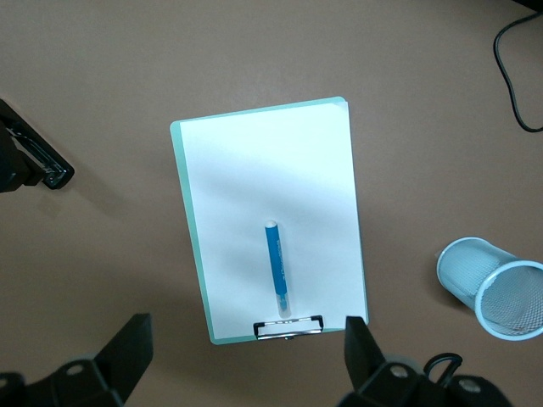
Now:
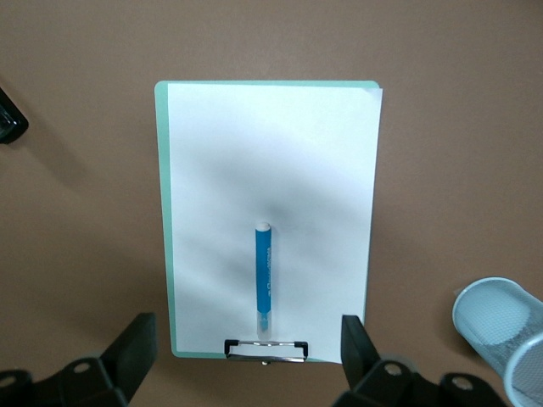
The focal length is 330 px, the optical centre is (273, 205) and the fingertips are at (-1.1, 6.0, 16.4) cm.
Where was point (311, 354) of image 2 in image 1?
[326, 324]
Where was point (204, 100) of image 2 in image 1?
[210, 131]
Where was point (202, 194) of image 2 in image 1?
[218, 206]
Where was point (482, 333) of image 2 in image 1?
[463, 285]
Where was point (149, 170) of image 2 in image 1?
[174, 193]
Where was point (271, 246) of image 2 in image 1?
[279, 239]
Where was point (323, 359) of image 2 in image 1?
[337, 328]
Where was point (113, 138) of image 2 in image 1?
[142, 172]
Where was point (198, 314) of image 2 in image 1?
[228, 305]
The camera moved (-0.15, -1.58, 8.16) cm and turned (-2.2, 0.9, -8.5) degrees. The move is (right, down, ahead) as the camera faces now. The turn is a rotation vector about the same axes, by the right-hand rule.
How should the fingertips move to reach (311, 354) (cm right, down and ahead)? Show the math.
In image 1: (326, 324)
Lens distortion: small
Without the rotation = (326, 324) rotated by (2.2, -0.9, 8.5) degrees = (303, 316)
Shift in y = 316 - 354 = -38 px
Pixels from centre = 316 - 205 = 111 px
Depth = (focal length × move down - pixels from centre × move ahead) / shift = (330 × (-1.58) - 111 × 8.16) / (-38) = (-521.4 - 905.76) / (-38) = -1427.16 / (-38) = 37.6 cm
Right of the camera = (x - centre x) × depth / focal length = (311 - 273) × 37.6 / 330 = 4.3 cm
Down from the camera = (y - centre y) × depth / focal length = (354 - 205) × 37.6 / 330 = 17.0 cm
Offset = (right, down, depth) - fingertips = (4.3, 17.0, 37.6) - (-1.1, 6.0, 16.4) = (5.4, 11.0, 21.2) cm
Between the fingers? no
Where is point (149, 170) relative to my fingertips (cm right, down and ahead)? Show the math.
In image 1: (174, 193)
Lens distortion: small
Without the rotation = (174, 193) rotated by (2.2, -0.9, 8.5) degrees = (172, 165)
Shift in x = 172 - 149 = 23 px
Pixels from centre = 172 - 273 = -101 px
Depth = (focal length × move right - pixels from centre × move ahead) / shift = (330 × (-0.15) - (-101) × 8.16) / 23 = (-49.5 - (-824.16)) / 23 = 774.66 / 23 = 33.7 cm
Right of the camera = (x - centre x) × depth / focal length = (149 - 273) × 33.7 / 330 = -12.7 cm
Down from the camera = (y - centre y) × depth / focal length = (170 - 205) × 33.7 / 330 = -3.6 cm
Offset = (right, down, depth) - fingertips = (-12.7, -3.6, 33.7) - (-1.1, 6.0, 16.4) = (-11.6, -9.6, 17.3) cm
Between the fingers? no
